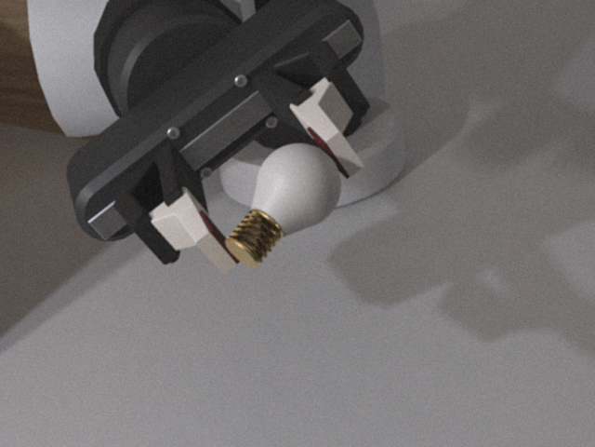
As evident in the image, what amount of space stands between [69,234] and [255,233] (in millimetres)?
372

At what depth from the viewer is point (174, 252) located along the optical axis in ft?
1.123

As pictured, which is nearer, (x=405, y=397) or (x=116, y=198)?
(x=116, y=198)

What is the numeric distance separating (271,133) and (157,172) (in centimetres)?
25.8

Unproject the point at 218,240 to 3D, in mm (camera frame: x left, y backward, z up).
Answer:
(26, -306, -6)

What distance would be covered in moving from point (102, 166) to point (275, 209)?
0.112 m

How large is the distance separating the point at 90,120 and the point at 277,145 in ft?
0.508

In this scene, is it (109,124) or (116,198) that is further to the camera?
(109,124)

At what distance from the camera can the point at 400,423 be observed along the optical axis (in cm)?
43.5

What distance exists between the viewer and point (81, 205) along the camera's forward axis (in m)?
0.376

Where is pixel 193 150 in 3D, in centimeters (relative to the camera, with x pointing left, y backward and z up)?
(4.1, -37.4, 2.9)

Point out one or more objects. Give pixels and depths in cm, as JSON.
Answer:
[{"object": "bulb", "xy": [286, 200], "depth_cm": 29.6}]

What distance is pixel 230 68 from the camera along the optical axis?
38.0cm

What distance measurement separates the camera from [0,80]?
806 mm

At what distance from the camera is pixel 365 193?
61.6cm

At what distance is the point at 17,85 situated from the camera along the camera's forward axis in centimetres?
79.5

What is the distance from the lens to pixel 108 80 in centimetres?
45.5

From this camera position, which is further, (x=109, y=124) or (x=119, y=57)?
(x=109, y=124)
